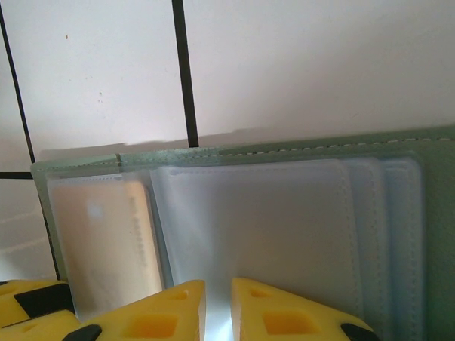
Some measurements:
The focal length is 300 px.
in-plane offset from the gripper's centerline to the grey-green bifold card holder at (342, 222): 2.9 cm right, then 3.2 cm up
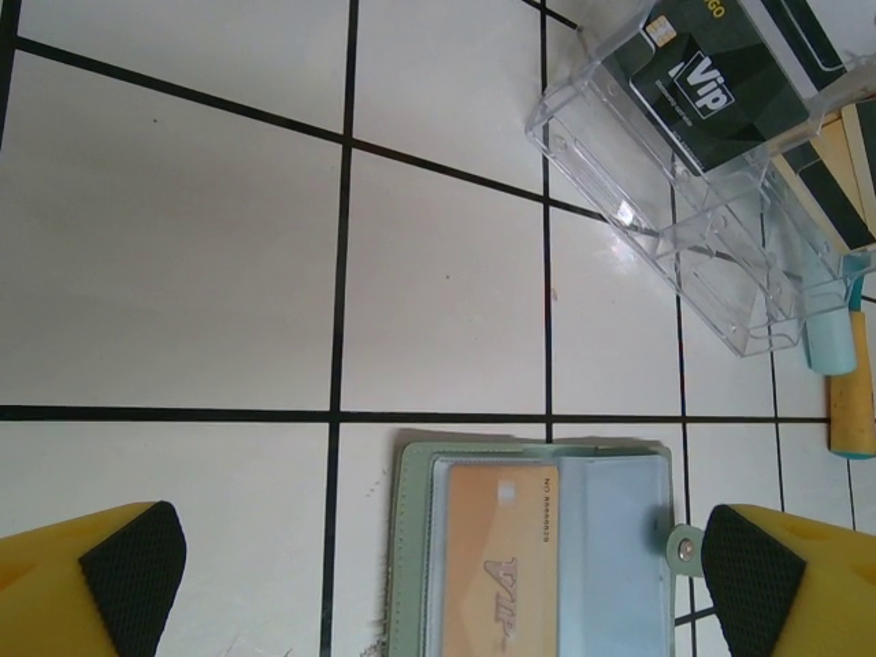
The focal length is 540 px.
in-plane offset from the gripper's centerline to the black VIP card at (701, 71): 11.5 cm right, then 7.0 cm up
